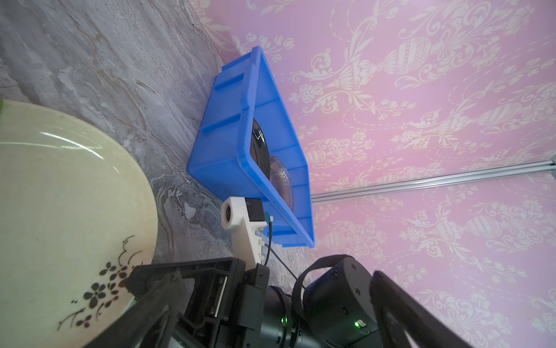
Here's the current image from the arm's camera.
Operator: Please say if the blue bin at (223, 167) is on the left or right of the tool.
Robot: left
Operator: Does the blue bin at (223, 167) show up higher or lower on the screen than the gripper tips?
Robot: Higher.
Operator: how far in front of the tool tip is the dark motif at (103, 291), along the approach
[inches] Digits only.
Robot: 1.2
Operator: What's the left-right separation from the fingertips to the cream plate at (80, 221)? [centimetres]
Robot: 14.6 to the left
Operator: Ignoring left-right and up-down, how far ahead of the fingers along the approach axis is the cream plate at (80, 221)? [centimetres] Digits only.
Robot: 5.1
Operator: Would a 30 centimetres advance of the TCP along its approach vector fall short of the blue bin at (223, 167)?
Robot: No.
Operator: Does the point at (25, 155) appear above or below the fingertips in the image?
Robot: Above.
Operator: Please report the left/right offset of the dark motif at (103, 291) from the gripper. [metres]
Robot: 0.131 to the left
